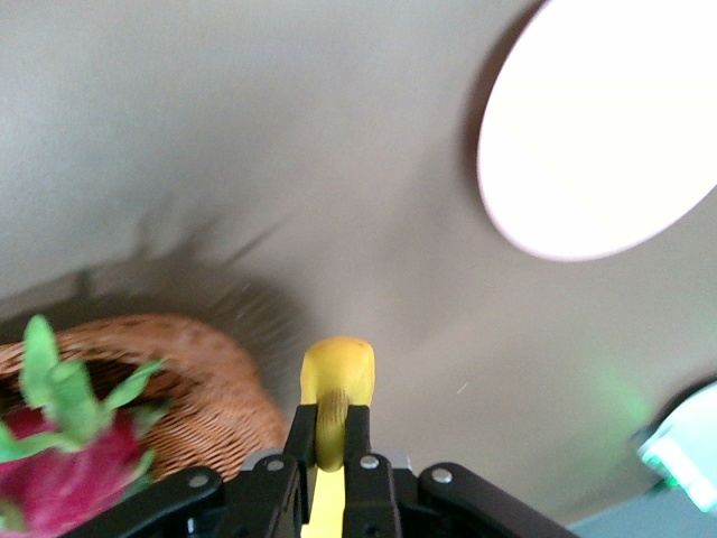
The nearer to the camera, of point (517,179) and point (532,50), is point (532,50).
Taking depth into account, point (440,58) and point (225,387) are 25.2 centimeters apart.
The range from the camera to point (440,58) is 25.9 centimeters.
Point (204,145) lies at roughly 26.9 centimeters from the camera.
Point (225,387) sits 29.4 centimeters from the camera.
